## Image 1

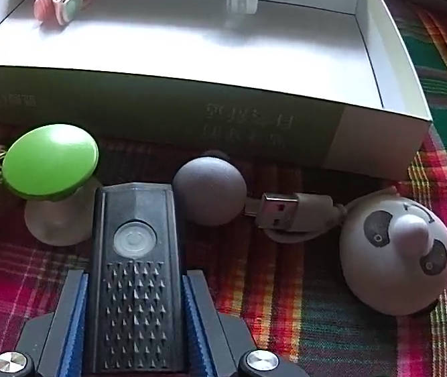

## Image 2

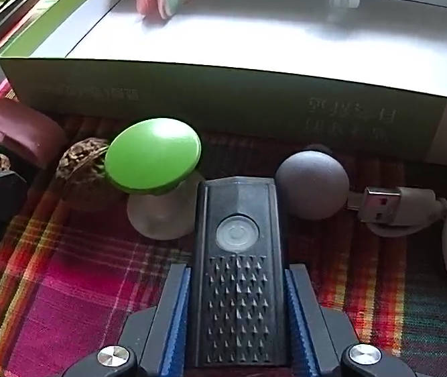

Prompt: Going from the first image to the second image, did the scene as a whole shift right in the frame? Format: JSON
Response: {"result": "yes"}

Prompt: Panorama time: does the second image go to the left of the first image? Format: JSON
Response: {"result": "yes"}

